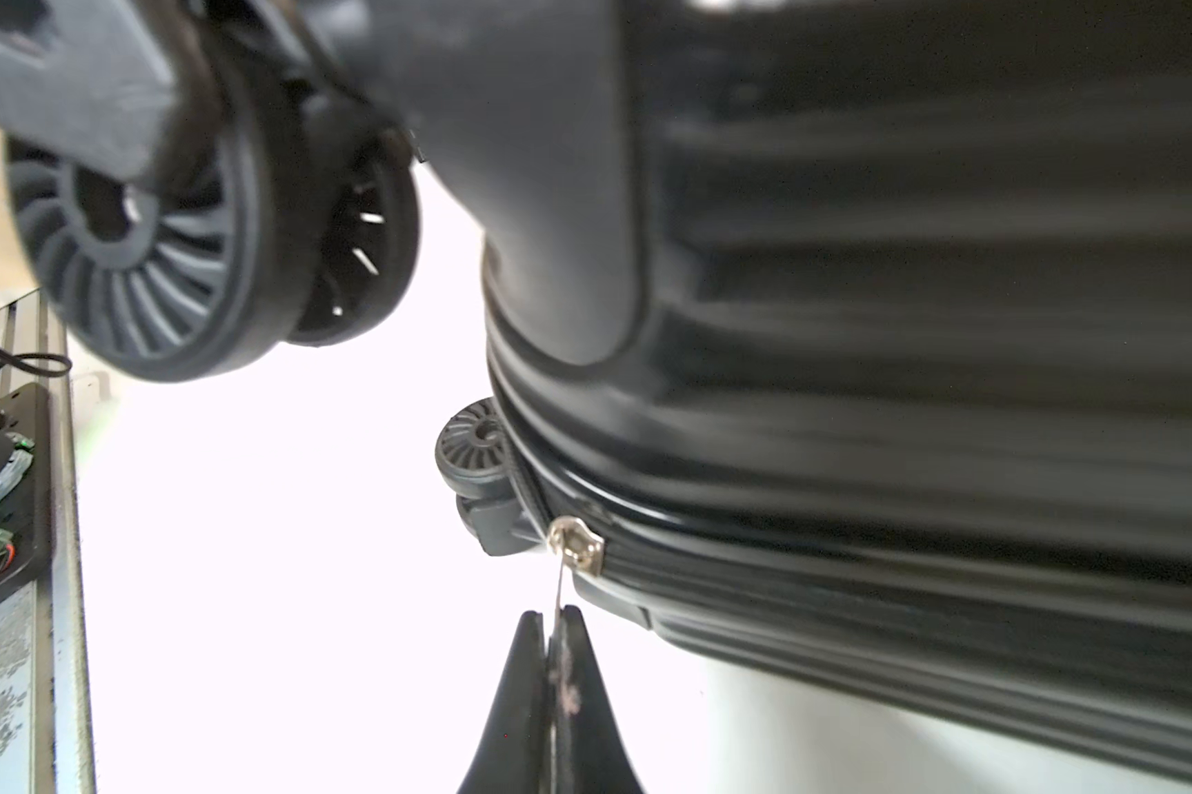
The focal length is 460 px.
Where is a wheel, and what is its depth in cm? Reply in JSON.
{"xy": [179, 281], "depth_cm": 7.8}
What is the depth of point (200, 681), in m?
0.21
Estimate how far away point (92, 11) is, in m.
0.06
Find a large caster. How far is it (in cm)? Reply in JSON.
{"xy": [468, 451], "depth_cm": 18.4}
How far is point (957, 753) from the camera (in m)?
0.14
